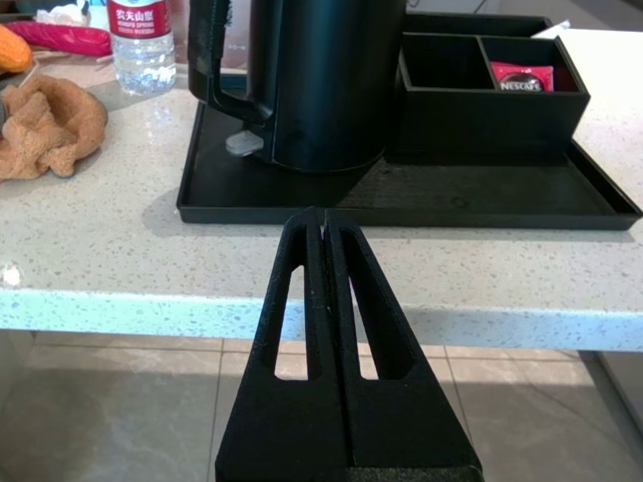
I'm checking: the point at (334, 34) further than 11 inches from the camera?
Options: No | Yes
Yes
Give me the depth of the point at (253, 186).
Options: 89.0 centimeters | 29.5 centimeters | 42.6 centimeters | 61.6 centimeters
42.6 centimeters
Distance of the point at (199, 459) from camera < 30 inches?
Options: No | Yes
No
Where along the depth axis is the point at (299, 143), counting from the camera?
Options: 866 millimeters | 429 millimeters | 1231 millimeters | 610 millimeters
429 millimeters
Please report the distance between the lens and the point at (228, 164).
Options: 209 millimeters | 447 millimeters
447 millimeters
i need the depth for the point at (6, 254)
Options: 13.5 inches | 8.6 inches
13.5 inches
